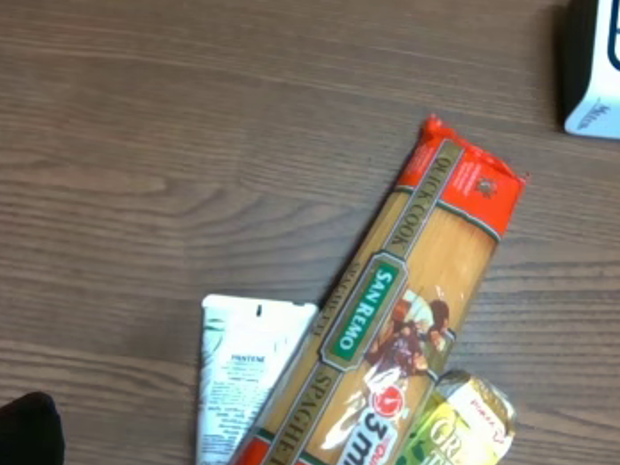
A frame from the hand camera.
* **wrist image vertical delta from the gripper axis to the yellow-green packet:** 19.4 cm down.
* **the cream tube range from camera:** 37.2 cm.
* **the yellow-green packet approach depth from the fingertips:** 17.9 cm.
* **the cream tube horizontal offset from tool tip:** 6.7 cm left.
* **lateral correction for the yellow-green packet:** Right.
